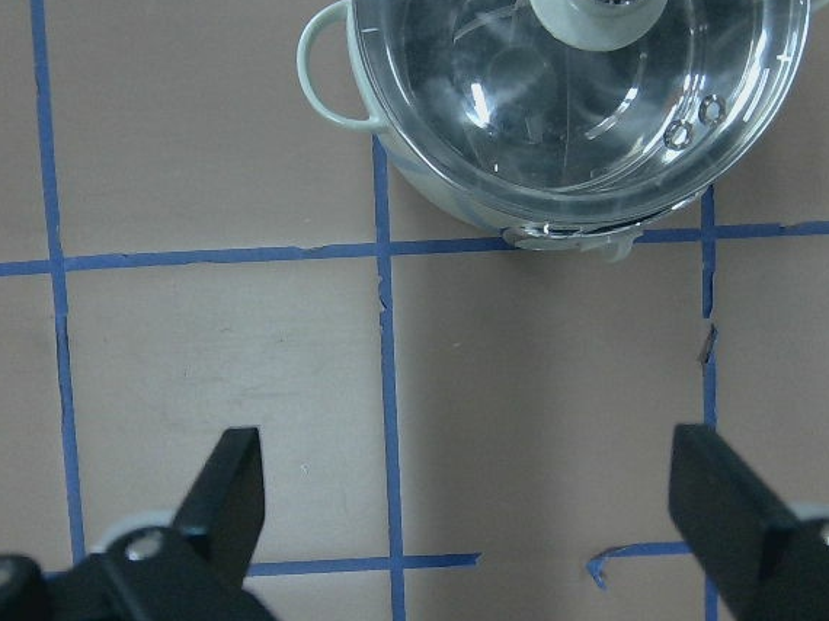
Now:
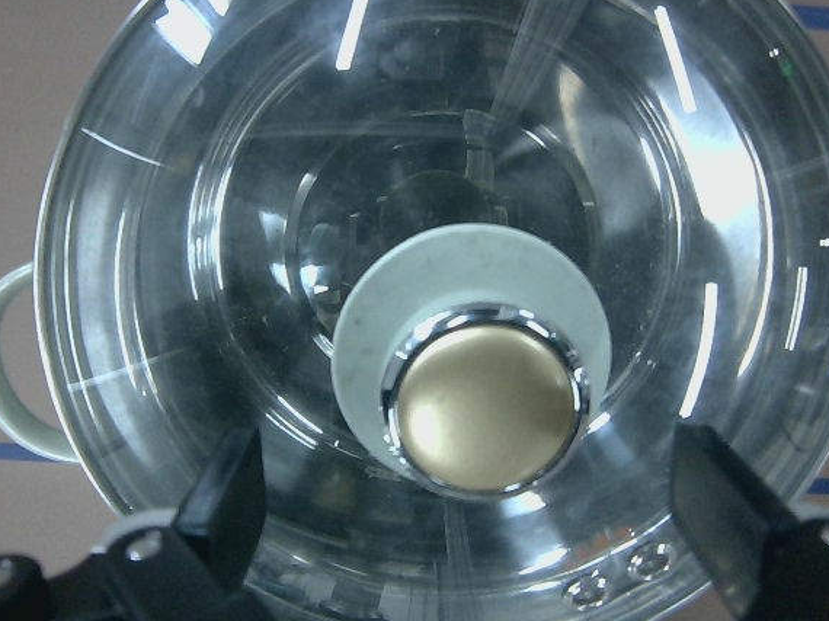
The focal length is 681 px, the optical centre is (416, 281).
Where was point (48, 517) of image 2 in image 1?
[270, 306]
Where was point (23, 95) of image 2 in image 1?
out of view
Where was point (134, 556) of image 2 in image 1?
on the gripper
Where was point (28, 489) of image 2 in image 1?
[256, 285]
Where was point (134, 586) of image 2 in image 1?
on the gripper
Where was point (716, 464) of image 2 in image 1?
on the gripper
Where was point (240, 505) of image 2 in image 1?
on the gripper
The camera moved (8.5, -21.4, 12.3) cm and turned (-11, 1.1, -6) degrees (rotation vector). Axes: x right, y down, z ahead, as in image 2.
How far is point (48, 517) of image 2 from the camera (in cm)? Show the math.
Same point in image 1: (270, 306)
Lens distortion: small
Corrected for the turn = (270, 306) rotated by (11, -1.1, 6) degrees = (259, 158)
Shift in y = 158 - 517 = -359 px
Pixels from centre = 158 - 281 = -123 px
Depth = (focal length * move down - pixels from centre * move ahead) / shift = (681 * (-21.4) - (-123) * 12.3) / (-359) = (-14573.4 - (-1512.9)) / (-359) = -13060.5 / (-359) = 36.4 cm
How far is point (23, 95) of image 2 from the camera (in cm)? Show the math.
Same point in image 1: out of view, so can't triangulate
Depth ≈ 30.9 cm
